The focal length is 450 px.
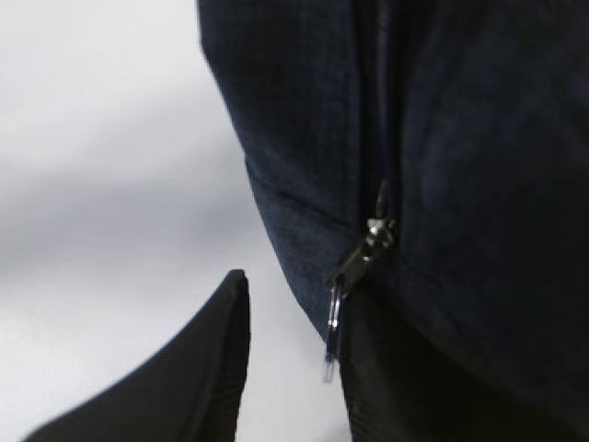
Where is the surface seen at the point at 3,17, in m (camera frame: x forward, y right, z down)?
(0.378, -0.245, -0.155)

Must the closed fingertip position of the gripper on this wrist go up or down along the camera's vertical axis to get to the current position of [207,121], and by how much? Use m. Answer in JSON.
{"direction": "up", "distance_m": 0.075}

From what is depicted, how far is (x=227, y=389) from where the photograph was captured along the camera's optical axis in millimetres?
87

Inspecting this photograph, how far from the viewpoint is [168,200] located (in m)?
0.237

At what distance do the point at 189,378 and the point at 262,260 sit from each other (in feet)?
0.449

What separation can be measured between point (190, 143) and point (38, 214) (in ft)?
0.290

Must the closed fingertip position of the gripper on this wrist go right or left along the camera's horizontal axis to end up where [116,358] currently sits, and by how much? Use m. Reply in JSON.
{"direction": "left", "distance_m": 0.074}

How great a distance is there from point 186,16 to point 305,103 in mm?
299

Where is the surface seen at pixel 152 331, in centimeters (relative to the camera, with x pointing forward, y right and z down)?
(19.4, -6.2, 5.4)

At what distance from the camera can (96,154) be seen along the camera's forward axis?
0.265 m

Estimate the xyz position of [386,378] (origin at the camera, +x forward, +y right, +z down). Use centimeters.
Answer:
(7.1, 1.4, 2.7)

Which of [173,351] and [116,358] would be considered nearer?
[173,351]

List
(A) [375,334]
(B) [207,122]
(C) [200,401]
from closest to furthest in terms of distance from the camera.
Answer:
(C) [200,401] → (A) [375,334] → (B) [207,122]

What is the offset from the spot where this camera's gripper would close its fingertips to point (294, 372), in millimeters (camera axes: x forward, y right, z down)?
(55, 0, 40)

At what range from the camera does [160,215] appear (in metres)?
0.231

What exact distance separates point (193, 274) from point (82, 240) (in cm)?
6.5

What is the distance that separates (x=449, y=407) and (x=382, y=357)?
1.6 centimetres

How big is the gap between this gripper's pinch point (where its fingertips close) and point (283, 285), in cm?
7.8

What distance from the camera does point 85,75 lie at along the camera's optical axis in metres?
0.313

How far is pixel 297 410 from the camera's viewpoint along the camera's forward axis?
16.8cm

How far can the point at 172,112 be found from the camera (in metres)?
0.278

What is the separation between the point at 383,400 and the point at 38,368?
176 mm

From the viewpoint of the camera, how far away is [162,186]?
24.3 cm

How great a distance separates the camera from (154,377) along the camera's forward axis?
0.072 metres

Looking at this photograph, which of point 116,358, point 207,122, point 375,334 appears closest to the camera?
point 375,334

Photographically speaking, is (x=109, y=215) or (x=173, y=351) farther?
(x=109, y=215)
